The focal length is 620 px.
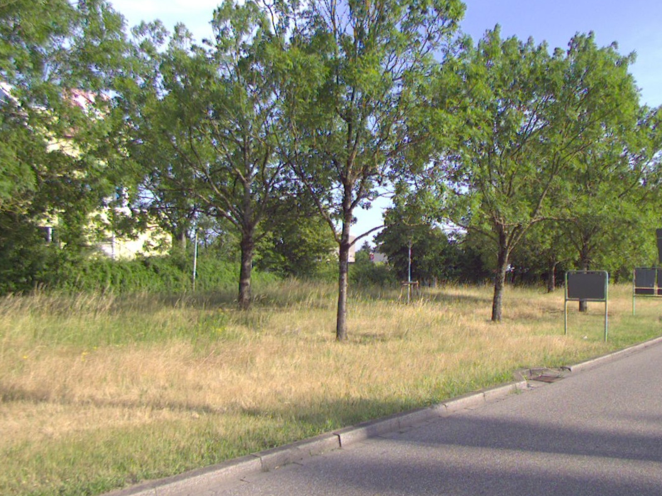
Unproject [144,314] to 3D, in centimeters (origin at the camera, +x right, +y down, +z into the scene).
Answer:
(-482, 166, 1607)

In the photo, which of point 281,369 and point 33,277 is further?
point 33,277

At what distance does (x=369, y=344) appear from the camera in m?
13.1

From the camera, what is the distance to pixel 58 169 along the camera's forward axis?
57.2 ft

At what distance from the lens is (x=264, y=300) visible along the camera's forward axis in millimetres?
24425

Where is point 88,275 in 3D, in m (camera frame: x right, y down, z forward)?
(-11.62, 1.30, 29.96)

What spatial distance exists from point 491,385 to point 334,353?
11.9ft

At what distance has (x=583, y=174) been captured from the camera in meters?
28.4

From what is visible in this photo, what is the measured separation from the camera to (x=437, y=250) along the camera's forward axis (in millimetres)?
50334

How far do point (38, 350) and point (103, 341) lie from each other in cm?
201

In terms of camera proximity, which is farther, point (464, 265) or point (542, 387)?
point (464, 265)

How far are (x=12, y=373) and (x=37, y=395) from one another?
122 centimetres

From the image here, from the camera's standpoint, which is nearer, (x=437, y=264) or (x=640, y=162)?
(x=640, y=162)

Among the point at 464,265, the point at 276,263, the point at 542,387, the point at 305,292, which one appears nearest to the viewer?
the point at 542,387

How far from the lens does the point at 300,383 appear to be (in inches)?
322

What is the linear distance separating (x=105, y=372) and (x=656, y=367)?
9073mm

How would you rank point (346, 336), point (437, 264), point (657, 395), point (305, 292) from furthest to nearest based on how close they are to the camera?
point (437, 264) → point (305, 292) → point (346, 336) → point (657, 395)

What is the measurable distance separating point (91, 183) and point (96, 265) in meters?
19.2

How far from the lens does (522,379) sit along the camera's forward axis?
9020 mm

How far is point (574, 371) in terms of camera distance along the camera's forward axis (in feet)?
34.6

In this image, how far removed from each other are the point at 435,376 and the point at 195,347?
493 centimetres

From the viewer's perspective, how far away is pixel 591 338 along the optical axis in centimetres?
1377

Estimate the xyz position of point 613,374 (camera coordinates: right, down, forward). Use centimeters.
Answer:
(461, 199, 1003)
